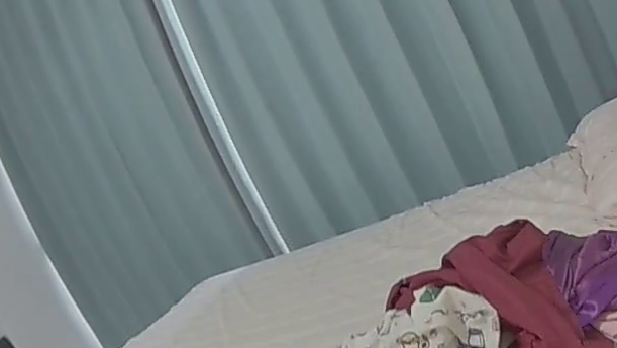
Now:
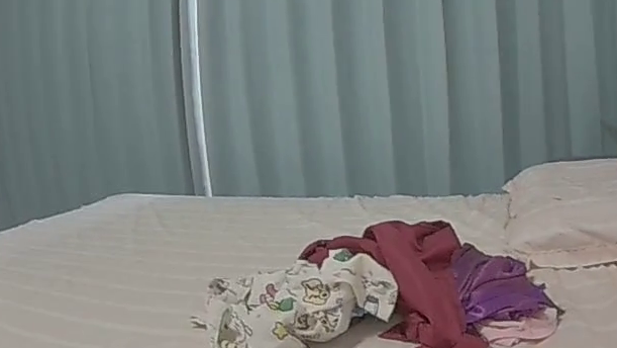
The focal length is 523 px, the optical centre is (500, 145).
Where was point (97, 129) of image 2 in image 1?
[160, 227]
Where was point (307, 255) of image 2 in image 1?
[394, 301]
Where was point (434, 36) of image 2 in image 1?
[444, 16]
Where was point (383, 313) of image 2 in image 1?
[490, 342]
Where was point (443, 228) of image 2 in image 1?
[522, 226]
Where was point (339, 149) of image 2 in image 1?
[393, 159]
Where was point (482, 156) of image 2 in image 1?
[535, 116]
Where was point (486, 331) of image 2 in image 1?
[605, 327]
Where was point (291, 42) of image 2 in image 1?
[307, 76]
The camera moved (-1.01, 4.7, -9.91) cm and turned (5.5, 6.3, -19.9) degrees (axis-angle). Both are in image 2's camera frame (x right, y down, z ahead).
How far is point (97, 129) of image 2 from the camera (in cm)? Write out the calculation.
Same point in image 1: (160, 227)
Lens distortion: too large to triangulate
Estimated depth ≈ 204.4 cm
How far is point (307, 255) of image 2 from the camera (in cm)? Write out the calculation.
Same point in image 1: (394, 301)
Lens distortion: too large to triangulate
Estimated depth ≈ 86.0 cm
